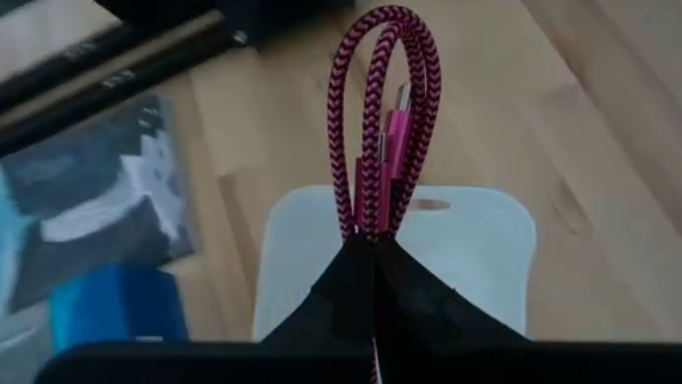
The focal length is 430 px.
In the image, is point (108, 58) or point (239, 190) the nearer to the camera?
point (239, 190)

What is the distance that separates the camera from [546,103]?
0.31 metres

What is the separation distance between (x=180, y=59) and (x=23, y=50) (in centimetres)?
20.5

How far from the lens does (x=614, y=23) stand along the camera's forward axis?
0.32 meters

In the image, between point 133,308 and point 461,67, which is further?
point 461,67

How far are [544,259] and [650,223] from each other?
6.9cm

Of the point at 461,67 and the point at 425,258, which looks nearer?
the point at 425,258

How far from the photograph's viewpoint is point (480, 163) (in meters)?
0.31

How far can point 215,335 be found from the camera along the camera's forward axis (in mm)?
306

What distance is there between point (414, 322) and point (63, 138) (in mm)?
422

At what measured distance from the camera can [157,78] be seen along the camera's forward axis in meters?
0.39

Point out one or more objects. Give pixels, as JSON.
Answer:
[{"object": "dark red braided cable", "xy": [372, 106]}]

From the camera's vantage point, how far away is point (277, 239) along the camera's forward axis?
0.785 ft

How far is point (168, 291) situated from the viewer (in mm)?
310

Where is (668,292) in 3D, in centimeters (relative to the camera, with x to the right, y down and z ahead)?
(19.4, 6.0, 25.6)

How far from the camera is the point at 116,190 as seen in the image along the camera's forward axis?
0.36m

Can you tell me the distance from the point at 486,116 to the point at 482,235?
9.0 cm

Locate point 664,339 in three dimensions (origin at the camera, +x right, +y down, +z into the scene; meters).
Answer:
(0.186, 0.085, 0.249)
